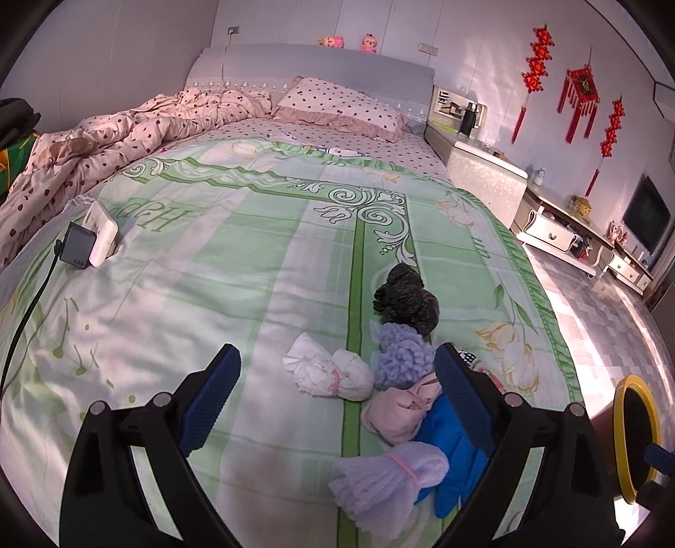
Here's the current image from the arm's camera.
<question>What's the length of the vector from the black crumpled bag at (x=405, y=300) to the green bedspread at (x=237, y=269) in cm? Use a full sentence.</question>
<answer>From the black crumpled bag at (x=405, y=300) to the green bedspread at (x=237, y=269) it is 21 cm.</answer>
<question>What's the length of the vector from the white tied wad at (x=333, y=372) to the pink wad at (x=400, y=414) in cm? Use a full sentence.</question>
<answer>From the white tied wad at (x=333, y=372) to the pink wad at (x=400, y=414) it is 7 cm.</answer>
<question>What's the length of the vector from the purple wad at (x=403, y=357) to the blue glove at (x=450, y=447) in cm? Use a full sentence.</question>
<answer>From the purple wad at (x=403, y=357) to the blue glove at (x=450, y=447) it is 9 cm.</answer>
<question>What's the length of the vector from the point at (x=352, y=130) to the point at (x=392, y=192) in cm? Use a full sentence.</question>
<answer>From the point at (x=352, y=130) to the point at (x=392, y=192) it is 99 cm.</answer>
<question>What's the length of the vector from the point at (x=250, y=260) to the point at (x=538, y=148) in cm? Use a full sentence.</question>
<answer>From the point at (x=250, y=260) to the point at (x=538, y=148) it is 275 cm.</answer>
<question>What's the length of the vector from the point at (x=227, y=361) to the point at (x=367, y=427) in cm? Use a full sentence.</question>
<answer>From the point at (x=227, y=361) to the point at (x=367, y=427) it is 16 cm.</answer>
